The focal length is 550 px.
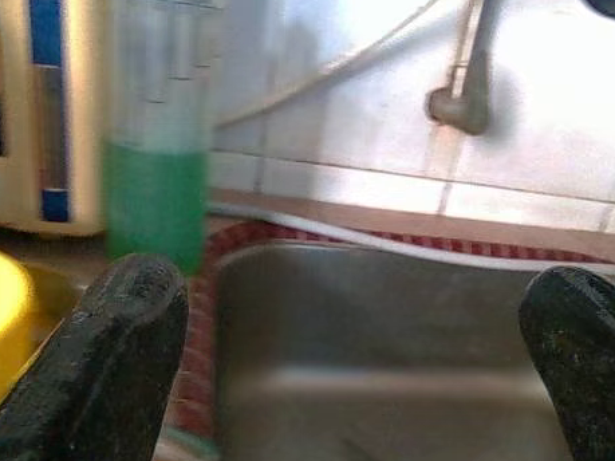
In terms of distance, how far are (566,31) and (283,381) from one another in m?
0.413

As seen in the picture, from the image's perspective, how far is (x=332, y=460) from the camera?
1.407ft

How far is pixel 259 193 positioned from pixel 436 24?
0.721 feet

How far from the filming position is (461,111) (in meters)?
0.449

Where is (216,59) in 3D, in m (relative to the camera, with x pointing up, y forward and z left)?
(0.095, 0.307, 0.051)

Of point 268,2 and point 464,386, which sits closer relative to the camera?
point 268,2

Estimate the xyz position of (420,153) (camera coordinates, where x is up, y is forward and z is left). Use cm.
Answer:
(7.4, 52.6, -11.0)

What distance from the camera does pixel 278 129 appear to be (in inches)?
19.60

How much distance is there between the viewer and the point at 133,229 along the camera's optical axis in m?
0.320

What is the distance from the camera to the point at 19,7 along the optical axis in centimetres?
27.5

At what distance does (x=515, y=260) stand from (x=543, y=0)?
23.6cm

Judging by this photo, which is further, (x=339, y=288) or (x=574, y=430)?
(x=339, y=288)

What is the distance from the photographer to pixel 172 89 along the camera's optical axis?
29.2 centimetres

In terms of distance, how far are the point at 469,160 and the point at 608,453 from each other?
1.595ft

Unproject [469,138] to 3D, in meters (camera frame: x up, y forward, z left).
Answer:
(0.089, 0.527, -0.159)

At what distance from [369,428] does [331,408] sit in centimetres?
3.7

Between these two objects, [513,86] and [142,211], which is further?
[513,86]

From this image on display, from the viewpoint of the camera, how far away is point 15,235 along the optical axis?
33.5 cm

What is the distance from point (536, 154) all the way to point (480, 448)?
0.292 m

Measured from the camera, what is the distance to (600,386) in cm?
7.8

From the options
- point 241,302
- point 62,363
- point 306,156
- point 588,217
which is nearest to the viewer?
point 62,363

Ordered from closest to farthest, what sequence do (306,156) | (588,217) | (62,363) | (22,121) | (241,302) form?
(62,363)
(22,121)
(241,302)
(306,156)
(588,217)

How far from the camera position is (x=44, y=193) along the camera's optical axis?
0.312 meters
